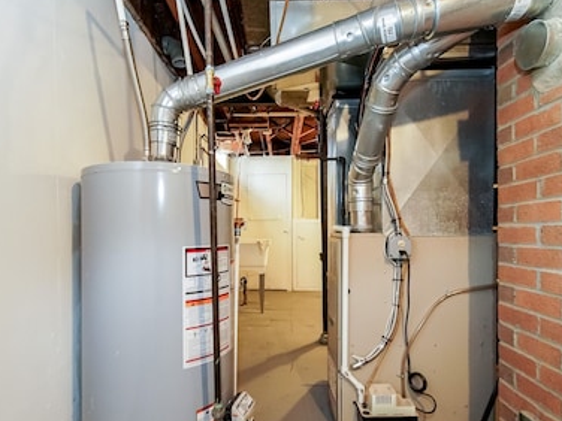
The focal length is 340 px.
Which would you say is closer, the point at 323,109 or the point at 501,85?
the point at 501,85

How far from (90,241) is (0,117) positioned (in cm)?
44

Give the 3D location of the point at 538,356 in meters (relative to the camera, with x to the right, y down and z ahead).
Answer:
(0.88, 0.50, 1.15)

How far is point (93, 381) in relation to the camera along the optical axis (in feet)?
3.63

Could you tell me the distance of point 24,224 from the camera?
41.2 inches

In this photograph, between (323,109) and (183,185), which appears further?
(323,109)

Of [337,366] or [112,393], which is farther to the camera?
[337,366]

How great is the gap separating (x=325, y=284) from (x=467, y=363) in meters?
1.39

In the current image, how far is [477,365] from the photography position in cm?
168

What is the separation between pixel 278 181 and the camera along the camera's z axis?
545cm

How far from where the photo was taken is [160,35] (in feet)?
7.39

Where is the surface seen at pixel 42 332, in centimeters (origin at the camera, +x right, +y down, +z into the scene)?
(-79, 40, 109)

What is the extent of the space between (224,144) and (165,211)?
4.04 metres

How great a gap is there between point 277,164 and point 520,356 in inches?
177

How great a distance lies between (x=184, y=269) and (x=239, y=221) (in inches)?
24.8

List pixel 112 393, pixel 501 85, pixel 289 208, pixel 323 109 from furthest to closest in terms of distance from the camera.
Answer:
pixel 289 208
pixel 323 109
pixel 501 85
pixel 112 393

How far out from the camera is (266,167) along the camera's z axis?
5471 mm

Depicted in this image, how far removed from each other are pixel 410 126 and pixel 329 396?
1653 millimetres

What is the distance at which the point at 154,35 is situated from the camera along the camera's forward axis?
213 centimetres

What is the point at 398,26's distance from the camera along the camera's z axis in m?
1.27

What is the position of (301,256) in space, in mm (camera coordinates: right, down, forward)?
(321, 746, 5422)

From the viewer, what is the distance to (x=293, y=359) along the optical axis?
2708 mm

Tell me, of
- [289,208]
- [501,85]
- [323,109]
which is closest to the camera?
[501,85]
